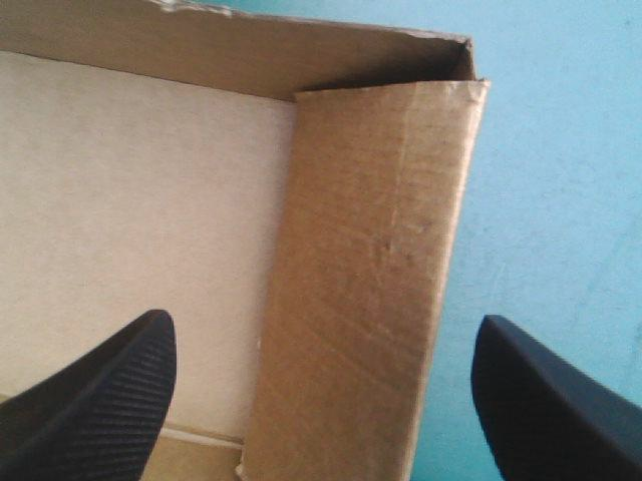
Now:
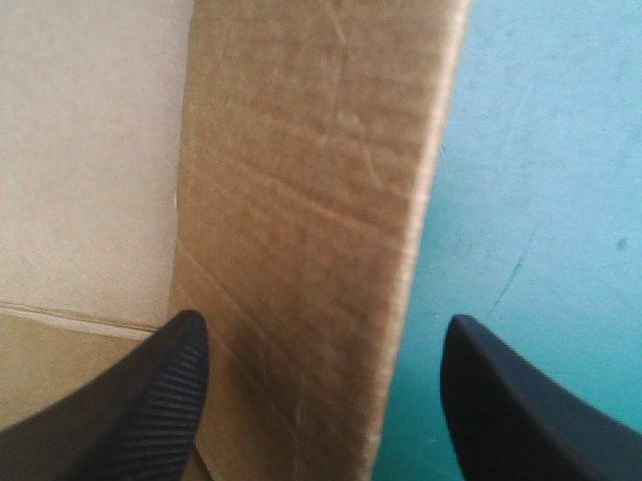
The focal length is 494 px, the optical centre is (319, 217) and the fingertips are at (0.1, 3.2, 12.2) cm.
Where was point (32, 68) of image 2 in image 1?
[152, 243]
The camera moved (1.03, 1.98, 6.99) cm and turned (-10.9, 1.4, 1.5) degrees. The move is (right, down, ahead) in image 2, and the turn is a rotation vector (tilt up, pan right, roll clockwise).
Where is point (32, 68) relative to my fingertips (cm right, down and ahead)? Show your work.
In image 1: (152, 243)
Lens distortion: small
Without the rotation = (152, 243) rotated by (10.9, -1.4, -1.5) degrees = (137, 153)
Parallax in x = 137 - 32 = 105 px
Pixels from centre = 137 - 319 = -182 px
Depth = (focal length × move right - pixels from centre × move ahead) / parallax = (494 × 1.03 - (-182) × 6.99) / 105 = (508.82 - (-1272.18)) / 105 = 1781 / 105 = 17.0 cm
Right of the camera = (x - centre x) × depth / focal length = (32 - 319) × 17.0 / 494 = -9.9 cm
Down from the camera = (y - centre y) × depth / focal length = (68 - 217) × 17.0 / 494 = -5.1 cm
Offset = (right, down, depth) - fingertips = (-9.9, -5.1, 17.0) - (0.1, 3.2, 12.2) = (-10.0, -8.3, 4.8) cm
Between the fingers? no
